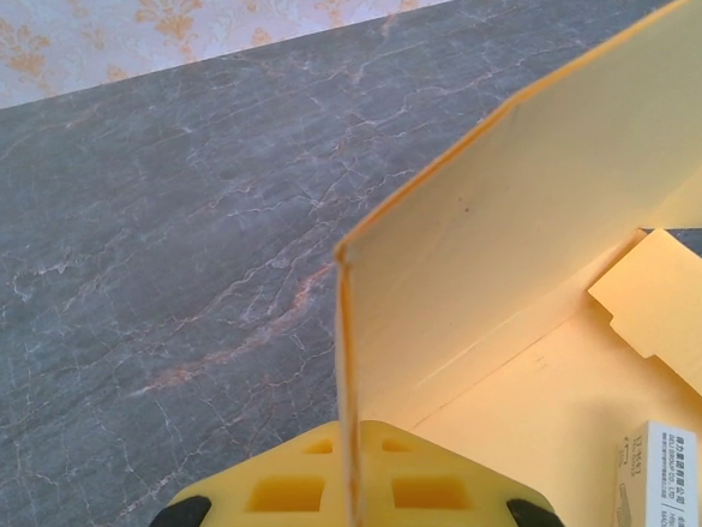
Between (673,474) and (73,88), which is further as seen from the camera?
(73,88)

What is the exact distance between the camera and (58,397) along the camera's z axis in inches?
9.45

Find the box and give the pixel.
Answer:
(538, 211)

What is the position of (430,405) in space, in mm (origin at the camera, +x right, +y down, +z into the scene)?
(31, 56, 185)

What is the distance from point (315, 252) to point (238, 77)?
212mm

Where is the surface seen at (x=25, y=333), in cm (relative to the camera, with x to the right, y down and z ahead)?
(-18.8, 4.0, 27.0)

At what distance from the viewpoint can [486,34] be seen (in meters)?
0.376

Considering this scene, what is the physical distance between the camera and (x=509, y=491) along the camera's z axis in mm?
65

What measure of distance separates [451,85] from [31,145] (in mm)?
341

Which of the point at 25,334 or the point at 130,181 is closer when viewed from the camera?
the point at 25,334

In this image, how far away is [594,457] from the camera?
6.89 inches

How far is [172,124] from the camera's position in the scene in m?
0.373

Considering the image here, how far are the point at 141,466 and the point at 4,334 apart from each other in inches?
5.22

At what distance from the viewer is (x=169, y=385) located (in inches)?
9.20

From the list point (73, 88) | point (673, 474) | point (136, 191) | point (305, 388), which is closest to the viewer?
point (673, 474)

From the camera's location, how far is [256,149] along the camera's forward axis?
33.6 centimetres

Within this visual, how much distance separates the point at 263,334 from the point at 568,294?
145mm

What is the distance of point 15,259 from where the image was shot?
12.17 inches
